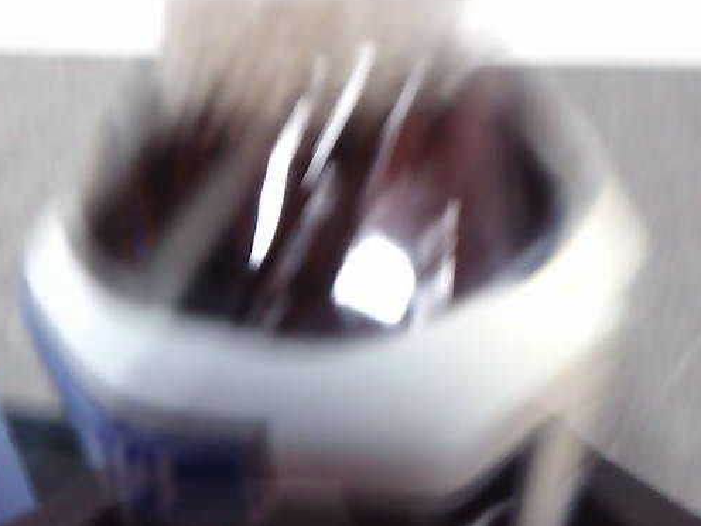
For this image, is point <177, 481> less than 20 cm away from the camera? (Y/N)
Y.
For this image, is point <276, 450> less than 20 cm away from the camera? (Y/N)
Y.
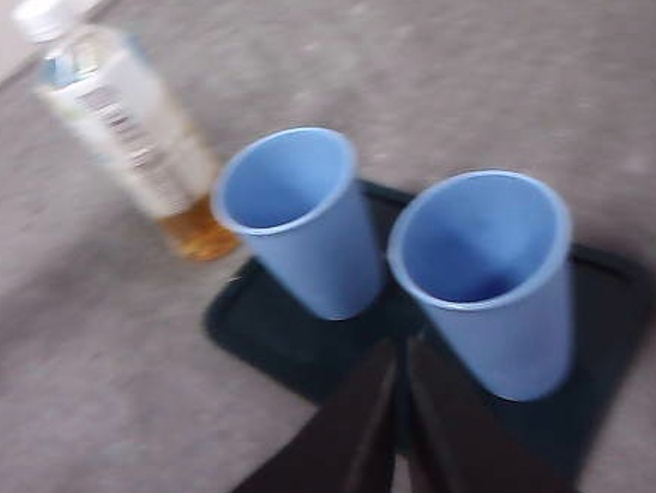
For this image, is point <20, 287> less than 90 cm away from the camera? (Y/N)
Y.
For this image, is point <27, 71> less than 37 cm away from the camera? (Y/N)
N.
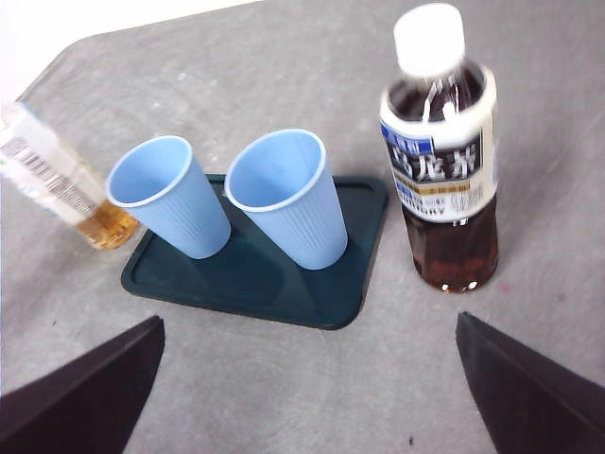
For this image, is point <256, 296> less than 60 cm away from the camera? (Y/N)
Y.
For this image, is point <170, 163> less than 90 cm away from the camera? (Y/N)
Y.
